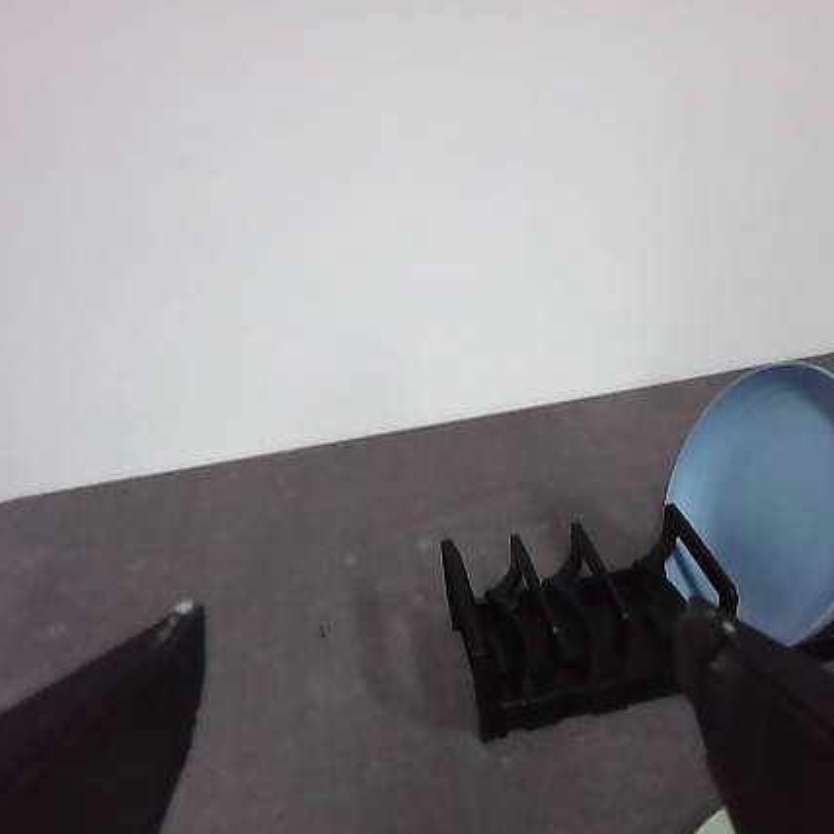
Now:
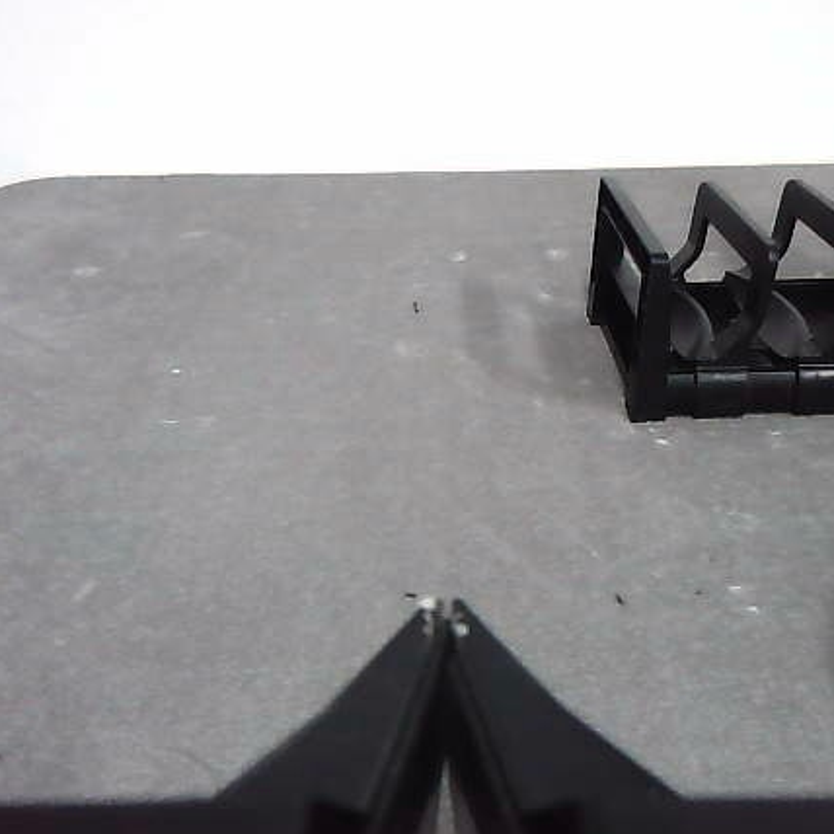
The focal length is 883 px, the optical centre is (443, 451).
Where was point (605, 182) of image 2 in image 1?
[443, 541]
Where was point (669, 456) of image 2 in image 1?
[510, 776]
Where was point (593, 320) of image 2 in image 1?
[454, 628]
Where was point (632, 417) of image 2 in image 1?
[484, 738]
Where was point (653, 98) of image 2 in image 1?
[488, 365]
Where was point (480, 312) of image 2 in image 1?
[370, 630]
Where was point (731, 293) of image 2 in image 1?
[549, 598]
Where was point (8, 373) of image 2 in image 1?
hidden
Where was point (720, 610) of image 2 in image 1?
out of view
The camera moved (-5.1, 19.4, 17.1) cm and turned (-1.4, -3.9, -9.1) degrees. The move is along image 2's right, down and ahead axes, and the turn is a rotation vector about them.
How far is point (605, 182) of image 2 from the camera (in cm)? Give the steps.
Same point in image 1: (443, 541)
Lens distortion: small
With the camera's turn undone = (443, 541) rotated by (1.4, 3.9, 9.1) degrees = (490, 523)
Parallax in y = 523 - 182 = 341 px
Pixels from centre = 523 - 451 = 72 px
Depth = (focal length · move down - pixels from centre · move ahead) / parallax = (883 · 19.4 - 72 · 17.1) / 341 = (17130.2 - 1231.2) / 341 = 15899 / 341 = 46.6 cm
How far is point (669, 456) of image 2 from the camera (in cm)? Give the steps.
Same point in image 1: (510, 776)
Lens distortion: small
With the camera's turn undone = (510, 776) rotated by (1.4, 3.9, 9.1) degrees = (519, 765)
Parallax in y = 765 - 456 = 309 px
Pixels from centre = 765 - 451 = 314 px
Depth = (focal length · move down - pixels from centre · move ahead) / parallax = (883 · 19.4 - 314 · 17.1) / 309 = (17130.2 - 5369.4) / 309 = 11760.8 / 309 = 38.1 cm
